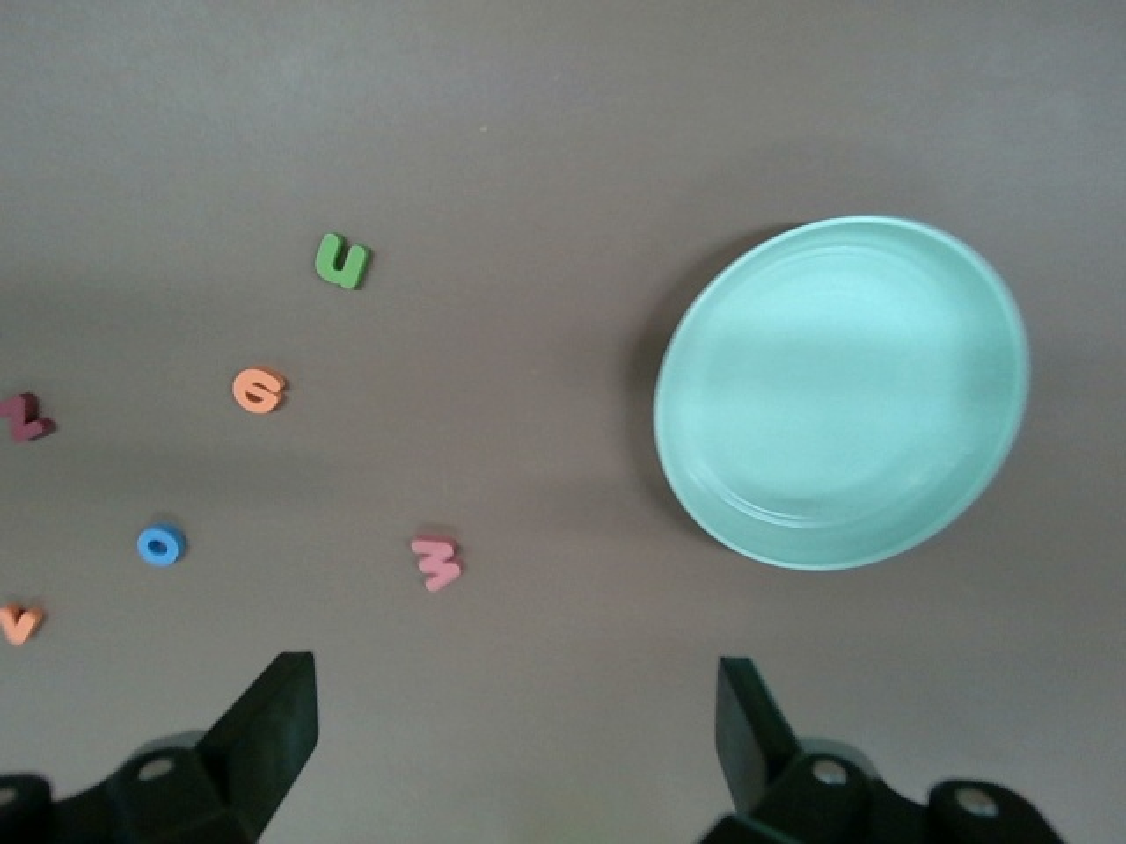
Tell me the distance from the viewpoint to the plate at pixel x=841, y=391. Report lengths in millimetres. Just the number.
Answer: 383
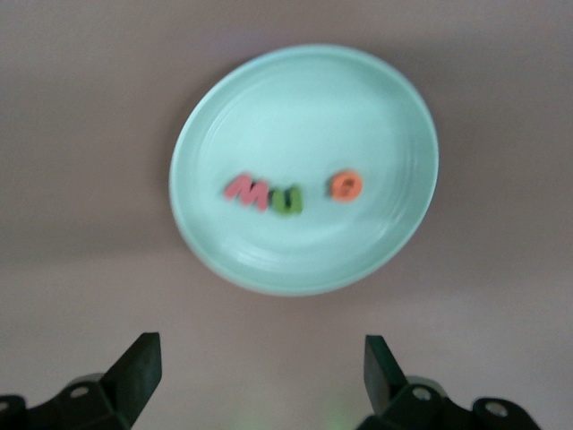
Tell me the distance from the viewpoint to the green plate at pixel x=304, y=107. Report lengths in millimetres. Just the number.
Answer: 245
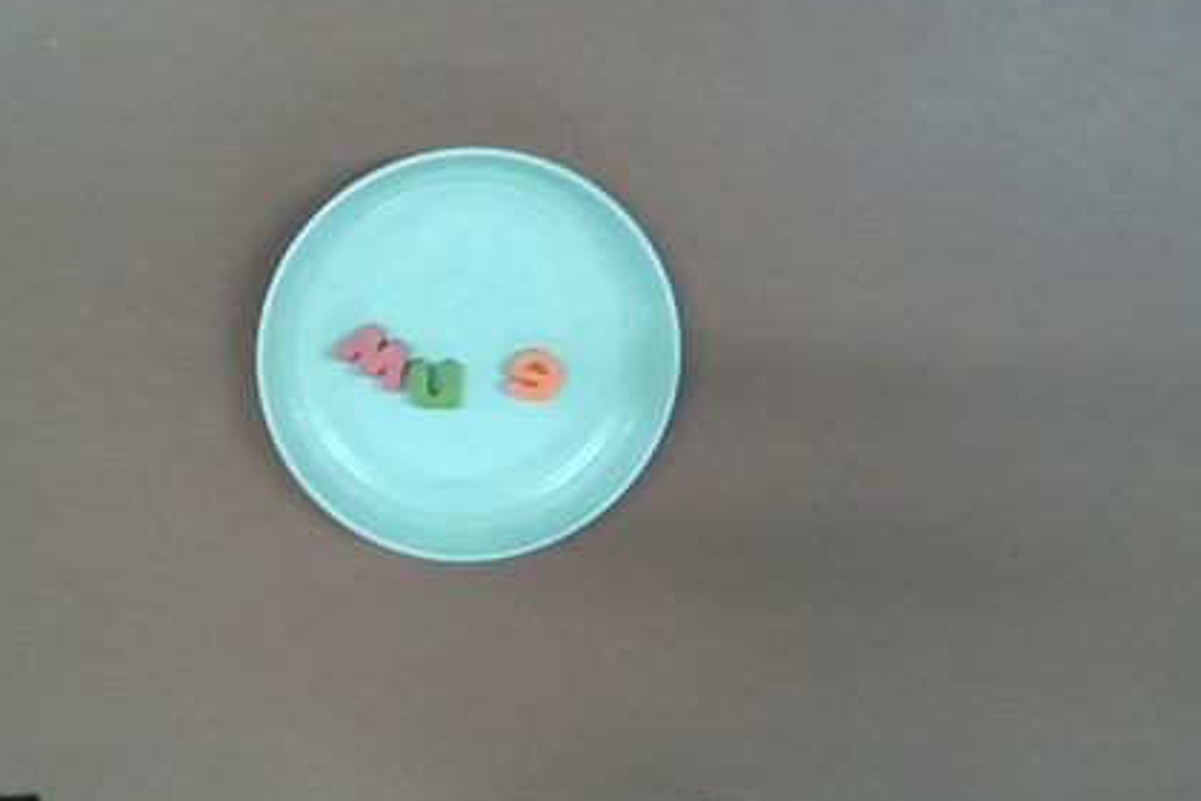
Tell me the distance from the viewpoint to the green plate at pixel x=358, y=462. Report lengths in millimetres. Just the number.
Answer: 547
